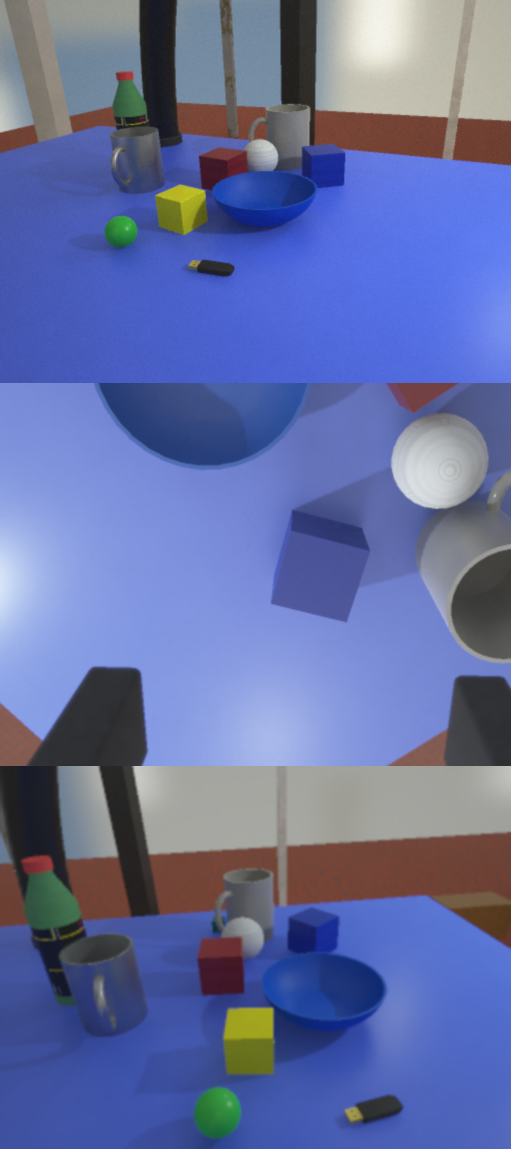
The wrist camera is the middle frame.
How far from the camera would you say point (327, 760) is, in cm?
55.6 centimeters
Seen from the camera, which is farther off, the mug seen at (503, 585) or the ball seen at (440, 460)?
the mug
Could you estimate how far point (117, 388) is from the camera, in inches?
16.6 inches
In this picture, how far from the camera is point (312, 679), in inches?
20.7 inches
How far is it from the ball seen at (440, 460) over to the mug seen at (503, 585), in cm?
14.2 centimeters
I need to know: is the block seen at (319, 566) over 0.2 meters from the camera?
yes
